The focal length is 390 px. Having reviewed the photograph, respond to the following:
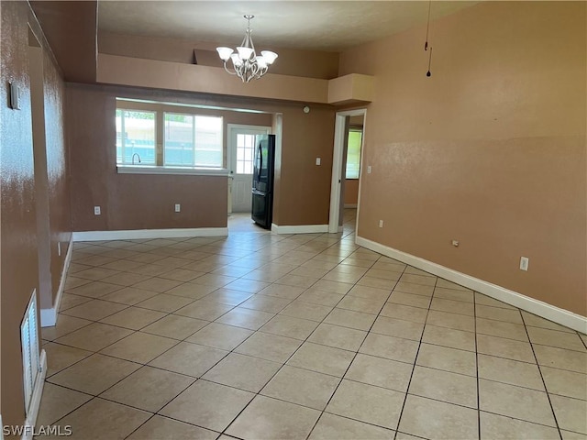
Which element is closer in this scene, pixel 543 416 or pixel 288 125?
pixel 543 416

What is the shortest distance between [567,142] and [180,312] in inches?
135

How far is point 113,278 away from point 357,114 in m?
4.23

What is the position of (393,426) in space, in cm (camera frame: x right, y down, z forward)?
(48, 101, 191)

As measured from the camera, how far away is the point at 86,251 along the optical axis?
4879 millimetres

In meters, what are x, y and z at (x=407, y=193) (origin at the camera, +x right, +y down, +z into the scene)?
(1.46, -0.33, 5.01)

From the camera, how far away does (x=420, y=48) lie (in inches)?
187

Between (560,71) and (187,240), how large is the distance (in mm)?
4767

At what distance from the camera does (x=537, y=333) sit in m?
3.07

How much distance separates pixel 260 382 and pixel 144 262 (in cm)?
279

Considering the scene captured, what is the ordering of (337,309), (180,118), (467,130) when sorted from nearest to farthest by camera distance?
(337,309) → (467,130) → (180,118)

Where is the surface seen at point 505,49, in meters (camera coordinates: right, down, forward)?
(2.00, -1.61, 3.69)

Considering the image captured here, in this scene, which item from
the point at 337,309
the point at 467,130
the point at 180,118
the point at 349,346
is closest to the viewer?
the point at 349,346

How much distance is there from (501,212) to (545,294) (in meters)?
0.83

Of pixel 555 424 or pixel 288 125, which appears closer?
pixel 555 424

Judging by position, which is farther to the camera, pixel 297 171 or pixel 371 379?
pixel 297 171

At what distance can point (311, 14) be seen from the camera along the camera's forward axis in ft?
14.6

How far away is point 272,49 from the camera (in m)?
6.00

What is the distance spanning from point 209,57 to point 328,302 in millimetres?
4085

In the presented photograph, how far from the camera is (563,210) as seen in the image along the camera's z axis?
3219 mm

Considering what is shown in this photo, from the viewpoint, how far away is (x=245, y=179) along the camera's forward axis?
28.7ft

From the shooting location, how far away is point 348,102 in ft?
19.4

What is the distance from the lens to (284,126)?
6.29 m
